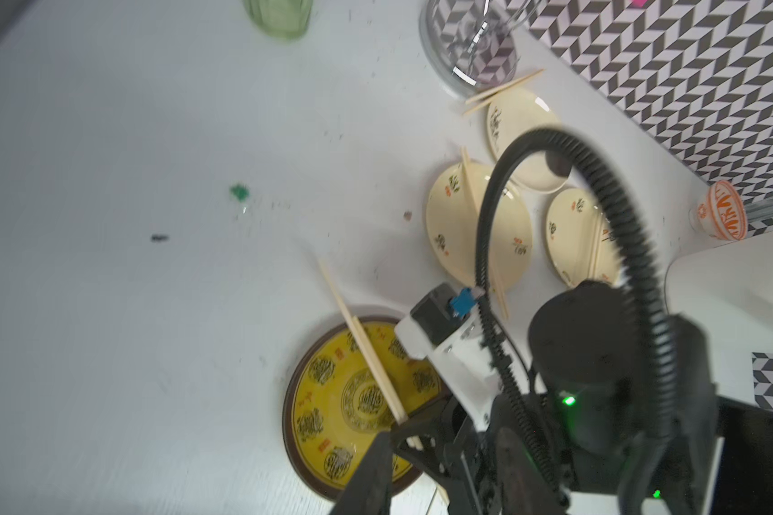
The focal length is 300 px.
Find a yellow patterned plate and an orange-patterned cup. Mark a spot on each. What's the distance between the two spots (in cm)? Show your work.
Yellow patterned plate: pixel (337, 411), depth ≈ 28.0 cm
Orange-patterned cup: pixel (717, 217), depth ≈ 56.8 cm
Difference in the image plane ≈ 66.0 cm
Depth difference = 56.8 - 28.0 = 28.8 cm
Straight-line distance = √(difference in the image plane² + depth difference²) = √(66.0² + 28.8²) = 72.0 cm
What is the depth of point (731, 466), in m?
0.15
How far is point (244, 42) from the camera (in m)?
0.31
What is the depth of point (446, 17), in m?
0.42
